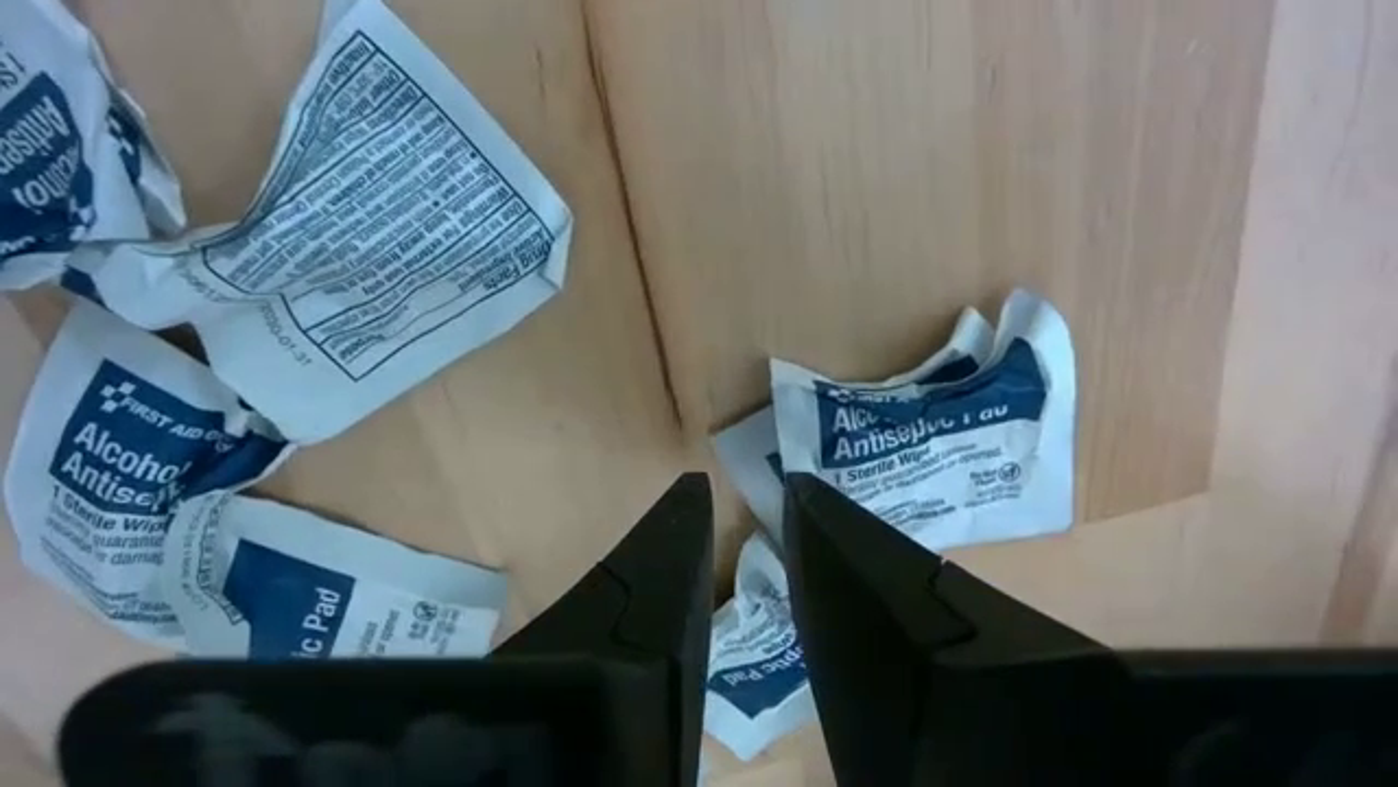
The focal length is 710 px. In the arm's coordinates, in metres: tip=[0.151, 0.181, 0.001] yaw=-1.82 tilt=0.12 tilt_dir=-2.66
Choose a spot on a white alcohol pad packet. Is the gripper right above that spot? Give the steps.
White alcohol pad packet: at (754, 621)
Where the gripper would land: (756, 472)
Gap right in the picture ~ 0.000 m
Gap up in the picture ~ -0.029 m
Picture right, in the arm's axes = (cos(yaw), sin(yaw)) = (cos(-1.82), sin(-1.82)) = (-0.247, -0.969)
Picture up, in the arm's axes = (-sin(yaw), cos(yaw)) = (0.969, -0.247)
Move = gap right * picture right + gap up * picture up = 0.000 * (-0.247, -0.969) + (-0.029) * (0.969, -0.247) = (-0.028, 0.007) m
Target = tip + move = (0.151, 0.181) + (-0.028, 0.007) = (0.123, 0.188) m
Length of the move = sqrt((-0.028)**2 + 0.007**2) = 0.029 m
Lined up (within 0.02 m)? 0.029 >= 0.02, so no
